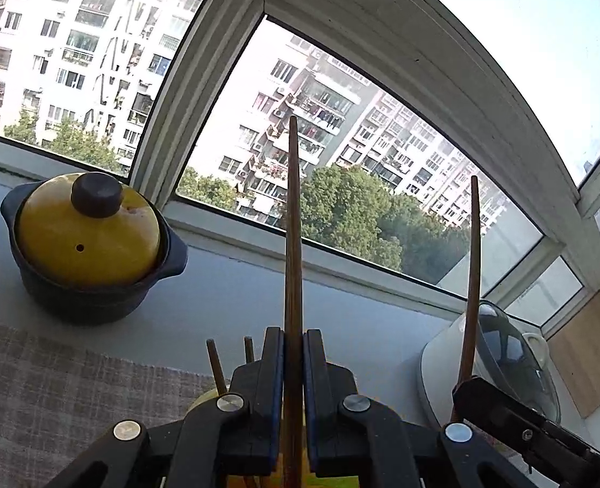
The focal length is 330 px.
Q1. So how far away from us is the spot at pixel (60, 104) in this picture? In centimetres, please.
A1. 32.9 cm

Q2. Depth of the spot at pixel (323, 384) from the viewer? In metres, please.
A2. 0.086 m

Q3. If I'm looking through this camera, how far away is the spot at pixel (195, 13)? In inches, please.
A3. 11.8 in

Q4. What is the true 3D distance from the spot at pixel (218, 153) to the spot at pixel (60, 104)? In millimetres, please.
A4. 240 mm

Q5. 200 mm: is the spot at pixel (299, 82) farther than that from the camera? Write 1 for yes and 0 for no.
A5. 1

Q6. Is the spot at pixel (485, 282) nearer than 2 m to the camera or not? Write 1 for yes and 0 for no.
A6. 1

